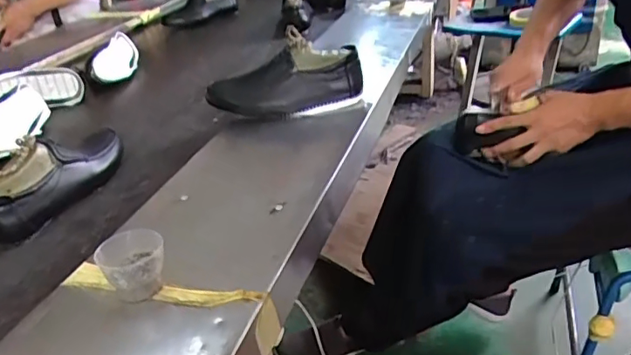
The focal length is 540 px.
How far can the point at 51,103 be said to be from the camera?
1117 millimetres

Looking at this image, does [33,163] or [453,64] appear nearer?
[33,163]

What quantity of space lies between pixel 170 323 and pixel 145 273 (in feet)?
0.182

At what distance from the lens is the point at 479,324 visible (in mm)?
1241

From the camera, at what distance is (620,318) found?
1.251m

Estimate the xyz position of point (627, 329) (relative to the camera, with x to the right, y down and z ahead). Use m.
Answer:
(0.719, 0.350, 1.255)

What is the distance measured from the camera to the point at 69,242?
68.4cm

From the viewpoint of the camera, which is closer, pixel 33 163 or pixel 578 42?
pixel 33 163

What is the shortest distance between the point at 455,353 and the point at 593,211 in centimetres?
55.5

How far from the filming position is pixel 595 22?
6.752 feet

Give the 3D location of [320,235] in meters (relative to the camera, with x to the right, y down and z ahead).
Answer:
(0.007, 0.074, 0.687)

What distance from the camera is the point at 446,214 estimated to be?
0.910 m

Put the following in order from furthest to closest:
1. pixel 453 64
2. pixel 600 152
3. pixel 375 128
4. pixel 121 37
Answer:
pixel 453 64, pixel 121 37, pixel 375 128, pixel 600 152

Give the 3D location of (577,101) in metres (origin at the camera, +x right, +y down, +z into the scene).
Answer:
(0.406, -0.118, 0.838)

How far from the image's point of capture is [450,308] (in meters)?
1.026

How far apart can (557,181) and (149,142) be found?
720mm

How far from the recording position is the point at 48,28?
1660 mm

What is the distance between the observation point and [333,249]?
1500 mm

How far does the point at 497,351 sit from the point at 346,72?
0.779 meters

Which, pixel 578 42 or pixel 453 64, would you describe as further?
pixel 453 64

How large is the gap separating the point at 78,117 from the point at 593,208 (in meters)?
0.955

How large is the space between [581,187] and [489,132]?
16.7cm

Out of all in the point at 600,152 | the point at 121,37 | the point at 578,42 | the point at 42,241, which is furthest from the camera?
the point at 578,42
